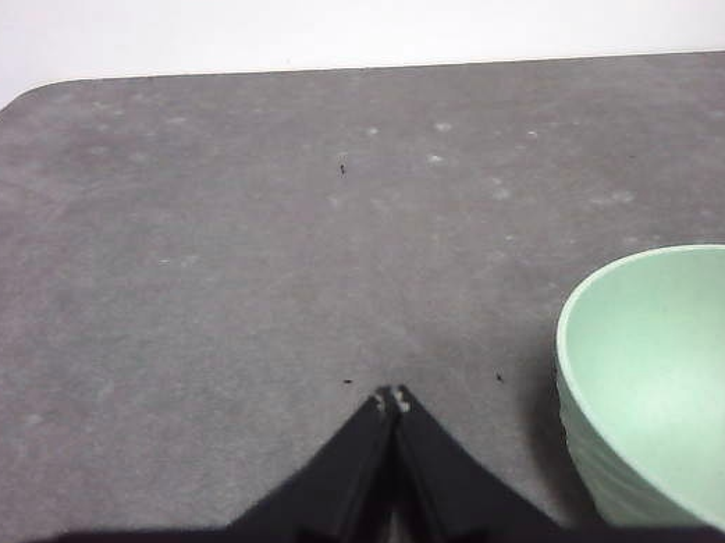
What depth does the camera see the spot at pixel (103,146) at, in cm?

It's about 57.7 cm away.

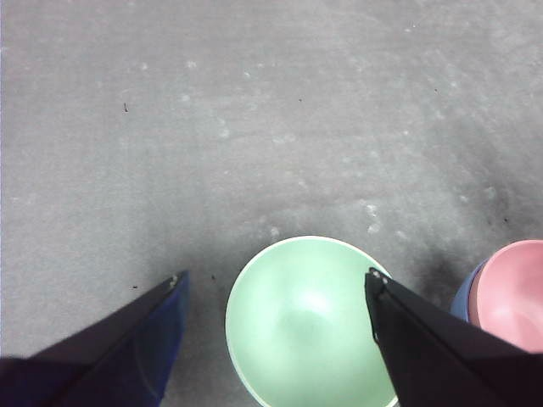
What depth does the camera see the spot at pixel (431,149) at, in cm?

It's about 53.7 cm away.

